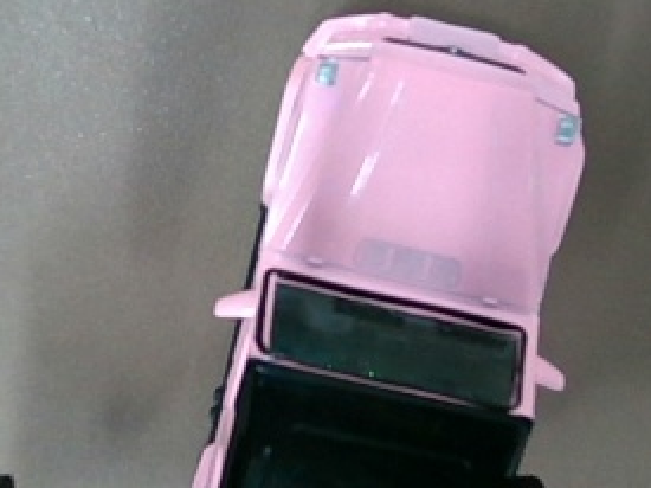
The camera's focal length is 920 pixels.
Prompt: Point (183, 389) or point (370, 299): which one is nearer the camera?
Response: I'd say point (370, 299).

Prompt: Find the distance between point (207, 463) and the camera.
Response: About 169 millimeters.

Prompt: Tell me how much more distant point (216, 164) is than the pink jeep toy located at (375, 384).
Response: by 38 millimeters

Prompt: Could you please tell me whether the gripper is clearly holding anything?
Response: No, the gripper isn't clearly holding anything in this view.

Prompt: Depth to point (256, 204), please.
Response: It's 175 millimeters away.

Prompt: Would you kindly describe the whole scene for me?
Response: A pink toy jeep with a dark windshield and a black roof area is seen from above on a plain grey-brown surface. Its front points toward the top of the photo, and its rear is cut off by the bottom edge. Small black shapes also show at the bottom edge.

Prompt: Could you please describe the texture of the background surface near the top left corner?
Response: Fine, pale speckles

